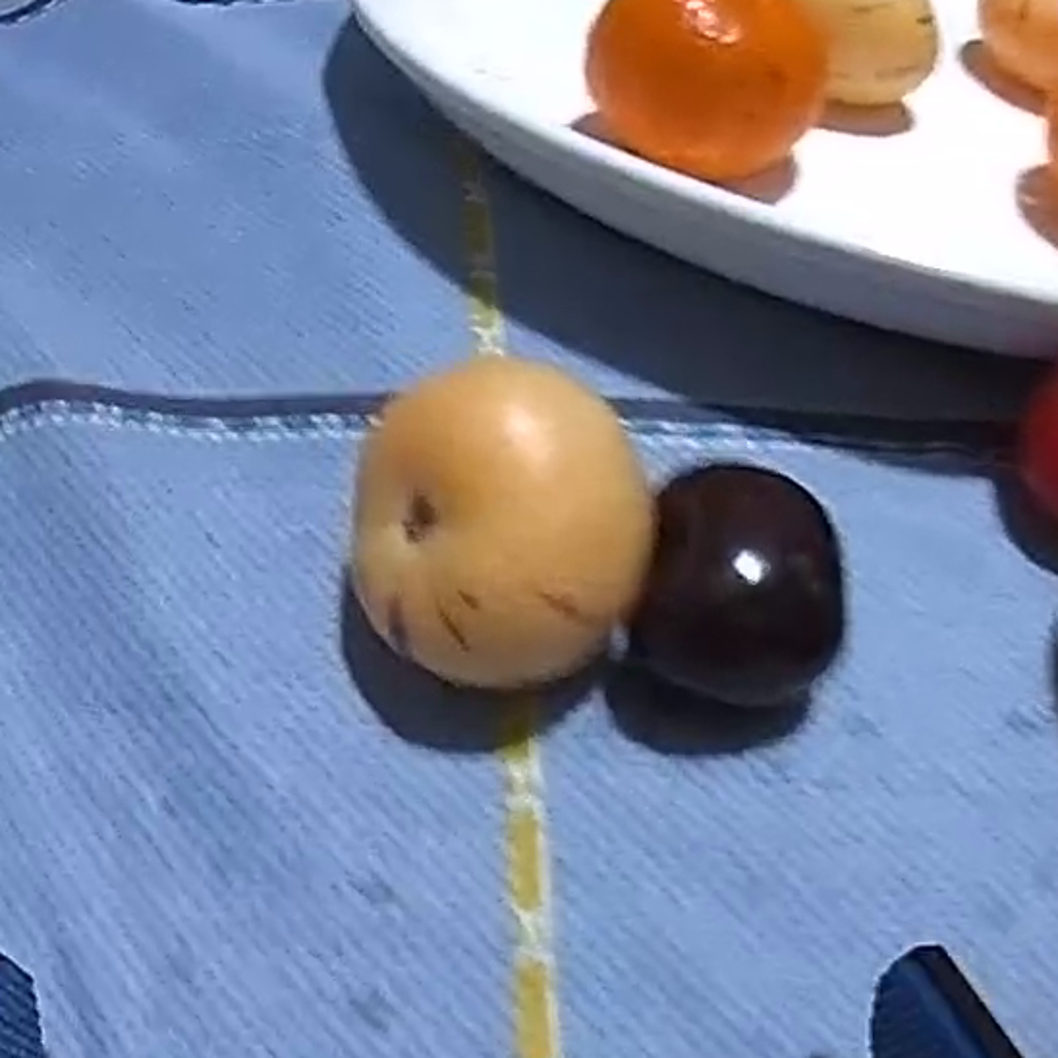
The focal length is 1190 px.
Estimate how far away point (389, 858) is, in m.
0.149
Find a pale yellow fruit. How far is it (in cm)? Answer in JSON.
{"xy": [495, 491], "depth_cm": 13.9}
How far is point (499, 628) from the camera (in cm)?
14.2
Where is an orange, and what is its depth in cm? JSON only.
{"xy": [699, 47], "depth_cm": 18.3}
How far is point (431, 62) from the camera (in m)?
0.187
